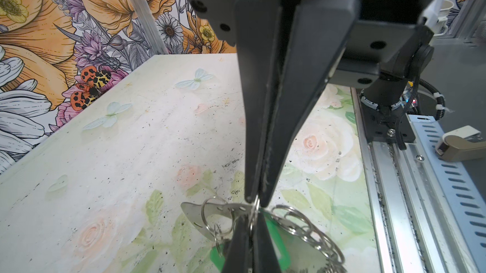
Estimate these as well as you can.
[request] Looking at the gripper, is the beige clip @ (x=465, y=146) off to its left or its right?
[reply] Right.
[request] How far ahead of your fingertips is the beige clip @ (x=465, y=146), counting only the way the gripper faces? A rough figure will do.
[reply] 6 inches.
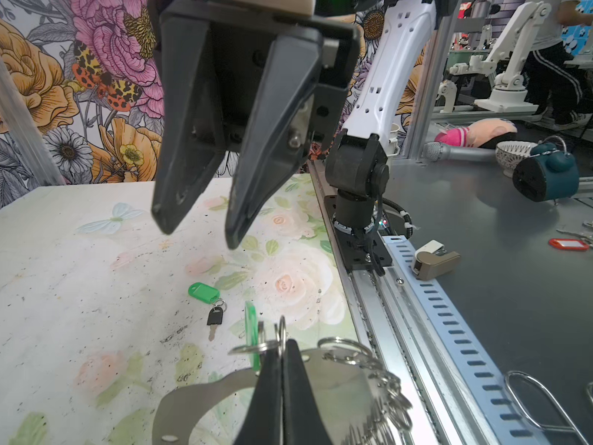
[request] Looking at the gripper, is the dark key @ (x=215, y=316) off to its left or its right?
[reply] Left.
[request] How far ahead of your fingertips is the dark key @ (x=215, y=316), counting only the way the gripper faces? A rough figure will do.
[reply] 6 inches.
